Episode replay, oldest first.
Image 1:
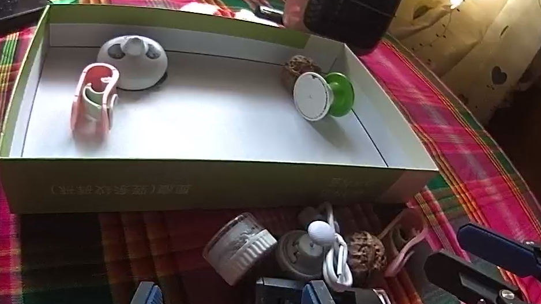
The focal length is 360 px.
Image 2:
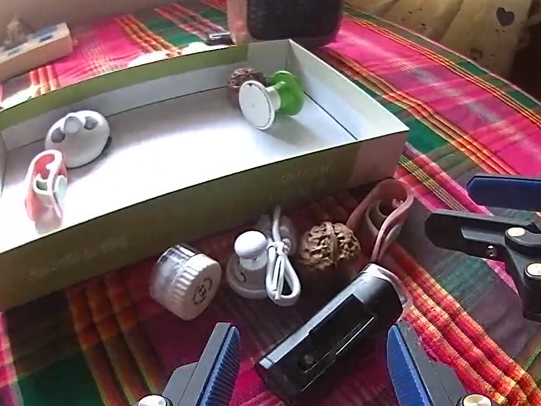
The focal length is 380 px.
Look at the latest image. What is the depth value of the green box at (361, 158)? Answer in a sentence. The z-distance from the camera to the green box at (361, 158) is 19.8 centimetres.
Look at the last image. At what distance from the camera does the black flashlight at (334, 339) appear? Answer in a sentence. From the lens, the black flashlight at (334, 339) is about 13.3 centimetres away.
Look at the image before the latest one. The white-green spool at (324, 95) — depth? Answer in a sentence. As far as I can tell, the white-green spool at (324, 95) is 22.0 centimetres from the camera.
